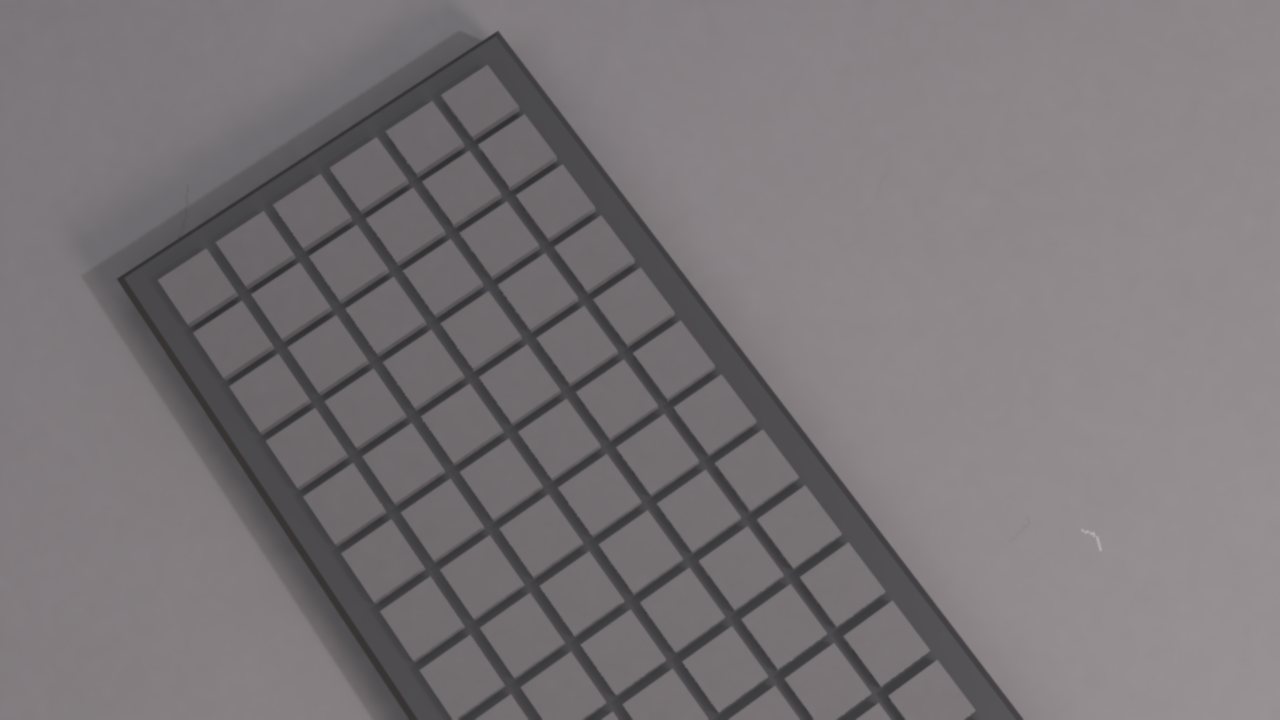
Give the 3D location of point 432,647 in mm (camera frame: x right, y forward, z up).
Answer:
(-54, 505, -75)

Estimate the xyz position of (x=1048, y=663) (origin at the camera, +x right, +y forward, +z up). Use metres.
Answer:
(0.109, 0.515, -0.081)

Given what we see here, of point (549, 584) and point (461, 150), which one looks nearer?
point (549, 584)

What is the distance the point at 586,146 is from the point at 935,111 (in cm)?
10.3

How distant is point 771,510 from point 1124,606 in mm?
99

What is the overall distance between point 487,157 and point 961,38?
14.5cm

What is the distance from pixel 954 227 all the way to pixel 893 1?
73mm

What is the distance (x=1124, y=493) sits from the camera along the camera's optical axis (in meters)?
0.528

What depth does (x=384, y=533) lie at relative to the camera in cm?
51.4

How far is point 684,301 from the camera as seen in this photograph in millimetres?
533

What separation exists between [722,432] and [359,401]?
0.325 feet

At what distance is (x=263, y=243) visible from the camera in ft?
1.770

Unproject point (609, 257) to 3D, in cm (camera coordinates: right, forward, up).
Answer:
(-0.8, 53.5, 2.8)

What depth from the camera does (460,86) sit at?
1.809ft

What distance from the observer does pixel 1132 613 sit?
1.700 feet

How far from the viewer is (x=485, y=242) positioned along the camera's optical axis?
1.763 feet

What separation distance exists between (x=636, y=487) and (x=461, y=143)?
0.111 m

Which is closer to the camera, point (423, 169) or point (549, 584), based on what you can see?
point (549, 584)

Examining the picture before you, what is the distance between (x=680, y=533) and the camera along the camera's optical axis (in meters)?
0.511

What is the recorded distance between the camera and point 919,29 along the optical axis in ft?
1.870
